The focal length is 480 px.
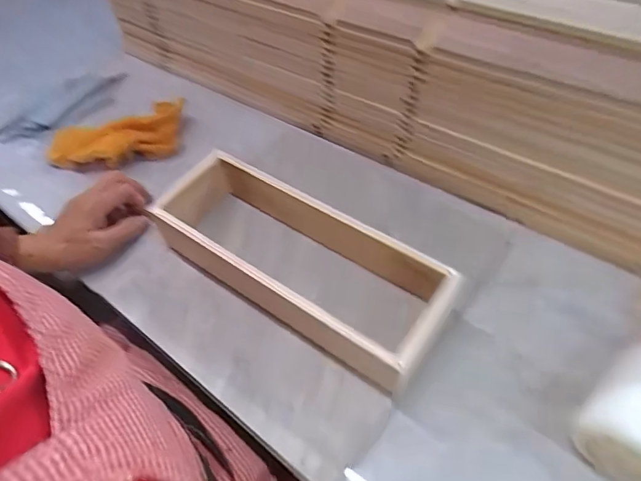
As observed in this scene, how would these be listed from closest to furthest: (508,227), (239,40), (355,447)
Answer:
(355,447) → (508,227) → (239,40)

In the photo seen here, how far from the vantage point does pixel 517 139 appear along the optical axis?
0.433 metres

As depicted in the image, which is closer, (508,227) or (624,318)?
(624,318)

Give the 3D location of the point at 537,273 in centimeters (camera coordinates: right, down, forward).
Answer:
(21.2, 3.2, 46.5)

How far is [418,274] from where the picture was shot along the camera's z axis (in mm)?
418

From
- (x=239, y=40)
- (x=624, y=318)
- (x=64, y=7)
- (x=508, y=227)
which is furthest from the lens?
(x=64, y=7)

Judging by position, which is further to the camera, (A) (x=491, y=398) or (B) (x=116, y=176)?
(B) (x=116, y=176)

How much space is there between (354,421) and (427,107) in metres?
0.298

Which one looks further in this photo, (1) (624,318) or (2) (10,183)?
(2) (10,183)

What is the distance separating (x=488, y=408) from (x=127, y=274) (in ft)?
1.174

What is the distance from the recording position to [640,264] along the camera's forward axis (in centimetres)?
45.2

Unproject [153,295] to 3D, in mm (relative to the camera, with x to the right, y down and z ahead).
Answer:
(-165, 54, 469)

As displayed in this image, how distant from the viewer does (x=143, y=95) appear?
67.1 centimetres

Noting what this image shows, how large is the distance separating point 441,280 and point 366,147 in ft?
0.728

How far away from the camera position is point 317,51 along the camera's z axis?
0.495 metres

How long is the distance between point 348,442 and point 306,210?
0.693 feet

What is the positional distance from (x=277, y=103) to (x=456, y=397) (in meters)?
0.410

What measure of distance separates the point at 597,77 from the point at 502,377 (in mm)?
254

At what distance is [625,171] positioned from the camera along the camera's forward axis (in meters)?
0.397

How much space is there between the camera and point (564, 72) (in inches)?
14.90

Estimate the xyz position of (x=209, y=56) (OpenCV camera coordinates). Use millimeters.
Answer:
(-145, -240, 622)

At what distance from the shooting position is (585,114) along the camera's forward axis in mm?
378

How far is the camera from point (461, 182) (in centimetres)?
51.3
